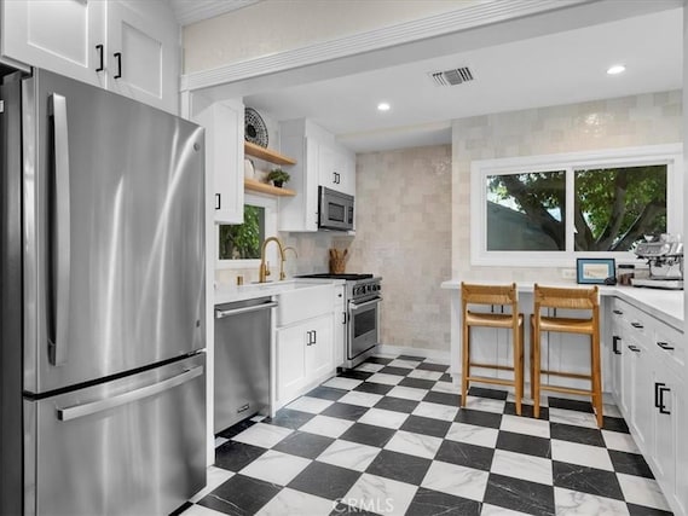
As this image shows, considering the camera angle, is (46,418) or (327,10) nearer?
(46,418)

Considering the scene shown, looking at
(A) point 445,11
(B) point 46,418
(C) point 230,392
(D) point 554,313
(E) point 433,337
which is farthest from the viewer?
(E) point 433,337

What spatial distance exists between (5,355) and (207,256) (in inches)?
40.8

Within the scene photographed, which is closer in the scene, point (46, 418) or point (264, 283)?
point (46, 418)

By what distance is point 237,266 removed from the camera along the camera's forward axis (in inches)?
146

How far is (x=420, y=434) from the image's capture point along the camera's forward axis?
2.77 meters

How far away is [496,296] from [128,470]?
2.61m

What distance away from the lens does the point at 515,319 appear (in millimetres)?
3240

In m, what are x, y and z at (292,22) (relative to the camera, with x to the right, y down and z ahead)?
(-0.25, -1.11, 1.99)

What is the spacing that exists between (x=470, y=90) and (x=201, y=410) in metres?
3.03

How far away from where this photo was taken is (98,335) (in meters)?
1.55

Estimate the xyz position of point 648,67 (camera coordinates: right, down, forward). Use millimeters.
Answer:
(2146, -1347, 3033)

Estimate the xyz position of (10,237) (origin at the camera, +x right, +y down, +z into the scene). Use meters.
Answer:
(-1.12, -0.07, 1.41)

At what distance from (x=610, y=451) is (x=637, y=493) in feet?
1.55

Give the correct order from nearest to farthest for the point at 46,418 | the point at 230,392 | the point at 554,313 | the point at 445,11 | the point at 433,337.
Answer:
the point at 46,418, the point at 445,11, the point at 230,392, the point at 554,313, the point at 433,337

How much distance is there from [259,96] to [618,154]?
3.08 metres

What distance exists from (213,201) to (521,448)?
233cm

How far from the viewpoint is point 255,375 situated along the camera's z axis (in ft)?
9.47

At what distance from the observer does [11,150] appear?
1401 millimetres

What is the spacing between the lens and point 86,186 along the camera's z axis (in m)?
1.50

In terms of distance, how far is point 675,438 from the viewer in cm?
177

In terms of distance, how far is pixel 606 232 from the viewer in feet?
12.5

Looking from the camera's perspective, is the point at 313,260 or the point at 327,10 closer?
the point at 327,10
